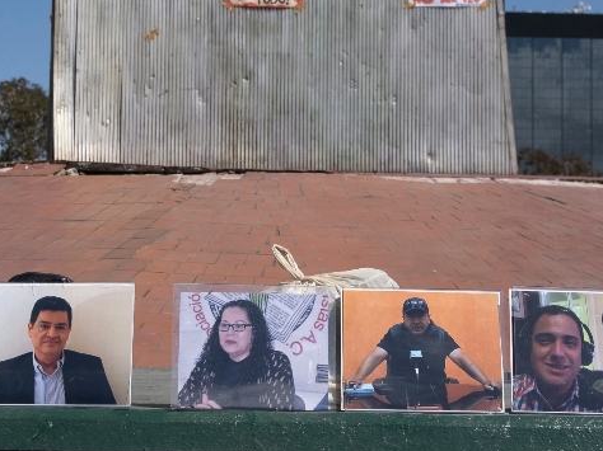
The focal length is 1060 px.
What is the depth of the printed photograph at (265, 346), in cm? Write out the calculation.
Edges: (173, 349), (336, 348)
Physical size ≈ 35.1 cm
Apparent size = √((336 - 173)² + (349 - 348)²) = 163 px
Distance = focal length × physical size / apparent size = 1060 × 35.1 / 163 = 228.3 cm
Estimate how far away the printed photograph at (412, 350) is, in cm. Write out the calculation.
Edges: (341, 350), (501, 350)
Physical size ≈ 34.5 cm
Apparent size = 501 - 341 = 160 px
Distance = focal length × physical size / apparent size = 1060 × 34.5 / 160 = 228.6 cm
